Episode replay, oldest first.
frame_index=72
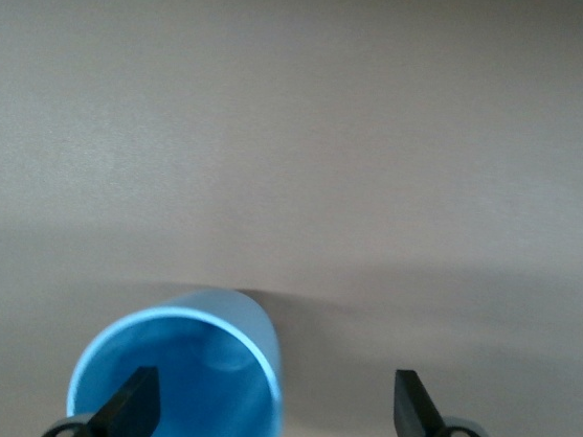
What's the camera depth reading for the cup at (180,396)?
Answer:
Approximately 0.215 m.
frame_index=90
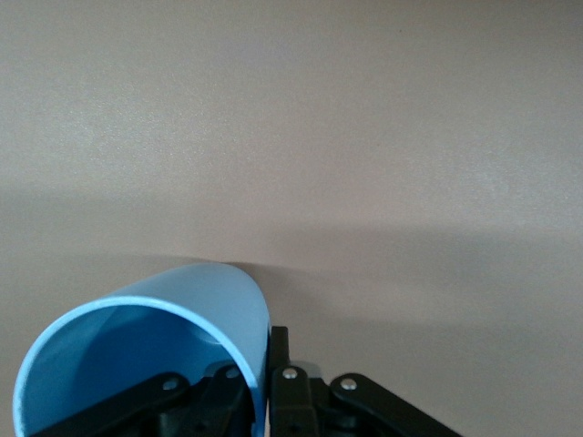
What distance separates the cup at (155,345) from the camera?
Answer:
Approximately 0.183 m.
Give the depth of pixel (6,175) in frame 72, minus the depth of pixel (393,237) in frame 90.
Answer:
0.047 m.
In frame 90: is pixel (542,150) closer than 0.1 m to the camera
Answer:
No.
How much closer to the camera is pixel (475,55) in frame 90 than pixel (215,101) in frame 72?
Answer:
0.051 m.
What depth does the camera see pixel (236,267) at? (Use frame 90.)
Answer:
Approximately 0.210 m.
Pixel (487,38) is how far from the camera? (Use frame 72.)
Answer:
Approximately 0.245 m.
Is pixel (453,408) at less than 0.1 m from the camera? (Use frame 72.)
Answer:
No.
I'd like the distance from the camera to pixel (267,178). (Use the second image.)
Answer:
Approximately 0.205 m.
